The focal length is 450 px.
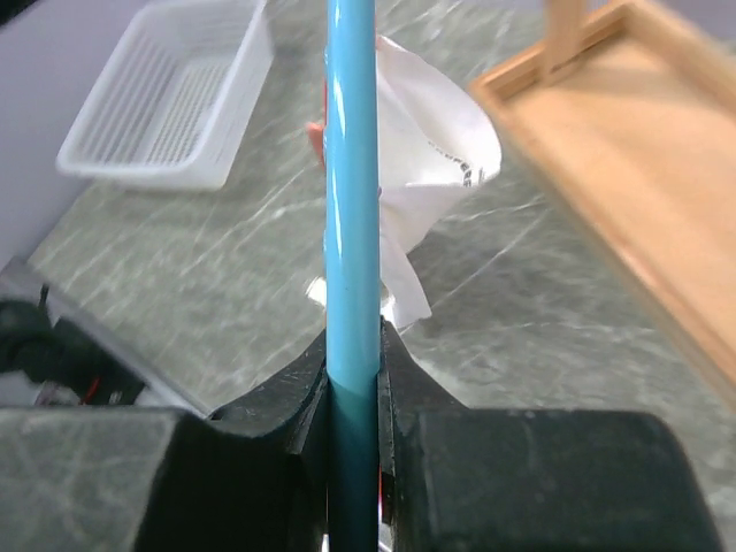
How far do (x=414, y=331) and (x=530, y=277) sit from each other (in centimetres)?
14.2

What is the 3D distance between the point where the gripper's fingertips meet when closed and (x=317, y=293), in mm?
423

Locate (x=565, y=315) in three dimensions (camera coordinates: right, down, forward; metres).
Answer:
(0.197, 0.044, 0.472)

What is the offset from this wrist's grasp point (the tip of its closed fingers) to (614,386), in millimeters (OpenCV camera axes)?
(235, 91, 284)

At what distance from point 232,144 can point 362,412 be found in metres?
0.67

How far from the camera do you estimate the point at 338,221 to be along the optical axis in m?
0.10

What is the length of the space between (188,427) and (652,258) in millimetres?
524

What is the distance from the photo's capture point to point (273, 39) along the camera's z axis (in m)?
0.81

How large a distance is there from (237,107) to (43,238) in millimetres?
425

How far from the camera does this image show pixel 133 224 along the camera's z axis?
27.99 inches

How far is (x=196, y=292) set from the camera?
0.62 meters

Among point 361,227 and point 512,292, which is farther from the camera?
point 512,292

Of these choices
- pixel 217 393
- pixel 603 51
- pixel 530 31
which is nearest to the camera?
pixel 217 393

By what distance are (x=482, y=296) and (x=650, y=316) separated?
16.6cm

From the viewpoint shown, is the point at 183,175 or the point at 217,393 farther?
the point at 183,175

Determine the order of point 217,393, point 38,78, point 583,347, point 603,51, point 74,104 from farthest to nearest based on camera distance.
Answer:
point 74,104 > point 38,78 > point 603,51 > point 217,393 > point 583,347

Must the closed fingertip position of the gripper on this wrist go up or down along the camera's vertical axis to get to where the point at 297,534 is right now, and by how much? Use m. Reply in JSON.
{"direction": "down", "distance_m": 0.024}

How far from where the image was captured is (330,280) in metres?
0.10

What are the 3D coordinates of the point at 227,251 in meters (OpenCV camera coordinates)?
(-0.210, -0.031, 0.635)

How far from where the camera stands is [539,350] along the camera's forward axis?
1.526ft

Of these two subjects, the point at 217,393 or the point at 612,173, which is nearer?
the point at 612,173

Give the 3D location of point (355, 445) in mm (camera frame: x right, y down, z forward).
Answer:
(-4, 37, 97)

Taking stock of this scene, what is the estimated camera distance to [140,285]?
656mm

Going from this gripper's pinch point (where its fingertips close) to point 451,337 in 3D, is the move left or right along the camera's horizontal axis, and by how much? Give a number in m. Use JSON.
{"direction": "right", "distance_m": 0.087}

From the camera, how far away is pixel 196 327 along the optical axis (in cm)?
59.9

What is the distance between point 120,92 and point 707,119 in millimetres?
836

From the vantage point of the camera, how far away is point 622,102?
21.51 inches
